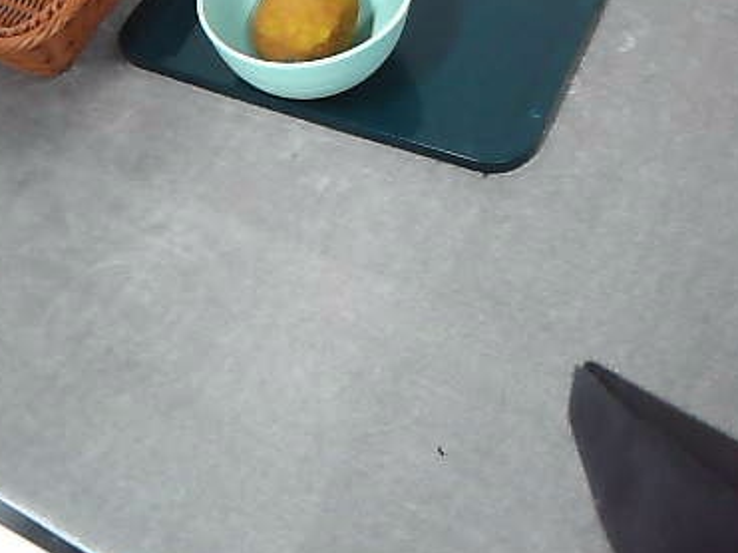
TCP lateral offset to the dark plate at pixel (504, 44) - Right by 0.15m.
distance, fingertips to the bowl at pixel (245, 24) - 0.42m.
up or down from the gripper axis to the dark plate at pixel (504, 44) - Down.
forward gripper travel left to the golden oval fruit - 0.39m.
